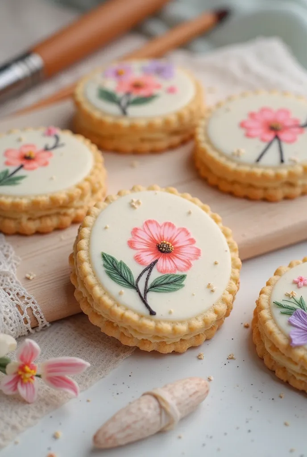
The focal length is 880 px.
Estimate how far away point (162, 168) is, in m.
0.398
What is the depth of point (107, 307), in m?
0.316
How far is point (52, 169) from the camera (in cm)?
36.7
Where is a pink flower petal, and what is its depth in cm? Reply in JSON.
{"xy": [63, 366], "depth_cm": 30.3}
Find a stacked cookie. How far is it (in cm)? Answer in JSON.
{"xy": [155, 269], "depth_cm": 32.7}
